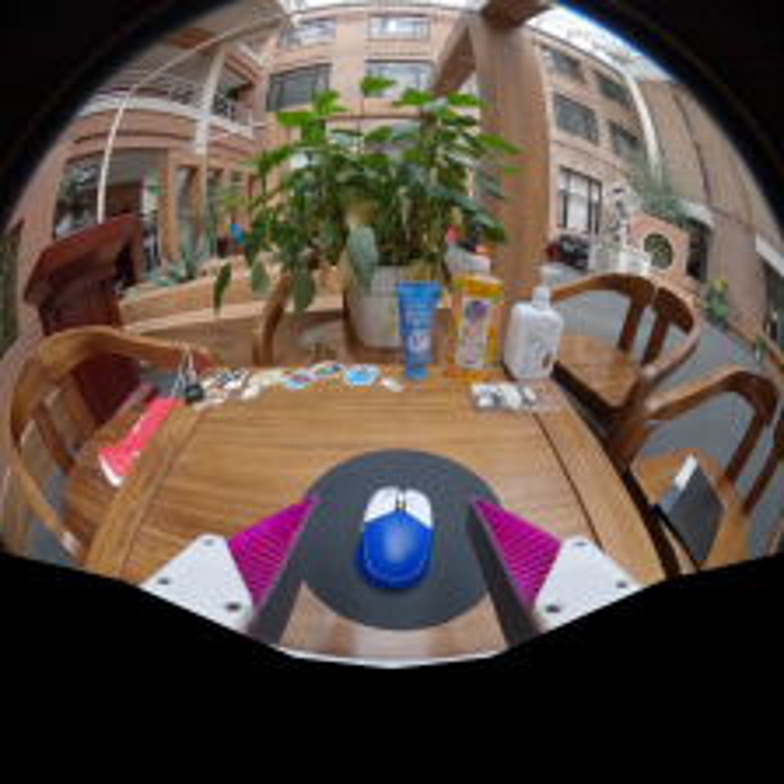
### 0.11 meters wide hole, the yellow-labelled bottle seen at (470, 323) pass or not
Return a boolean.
True

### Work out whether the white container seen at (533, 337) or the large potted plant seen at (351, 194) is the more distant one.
The large potted plant

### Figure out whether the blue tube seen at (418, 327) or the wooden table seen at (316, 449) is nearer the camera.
The wooden table

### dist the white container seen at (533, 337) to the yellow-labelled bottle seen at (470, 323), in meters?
About 0.114 meters

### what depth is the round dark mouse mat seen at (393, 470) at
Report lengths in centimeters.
About 33.8 centimeters

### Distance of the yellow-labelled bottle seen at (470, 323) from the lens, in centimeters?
About 44.9 centimeters

